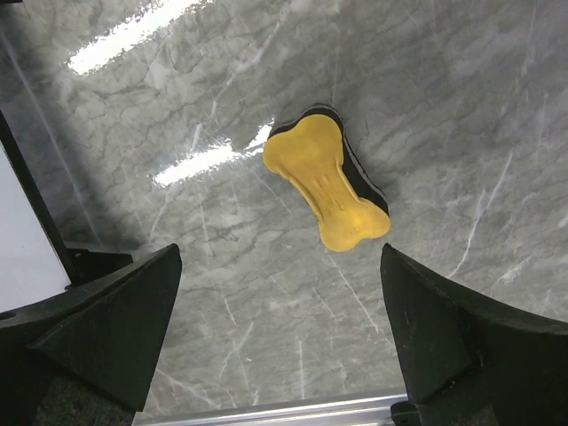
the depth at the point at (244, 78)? 159 mm from the camera.
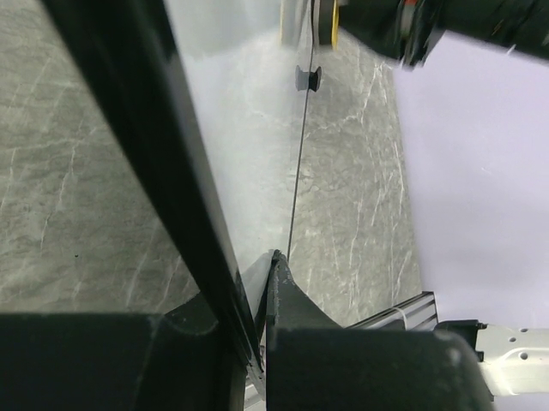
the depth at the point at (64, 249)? 220 mm from the camera.
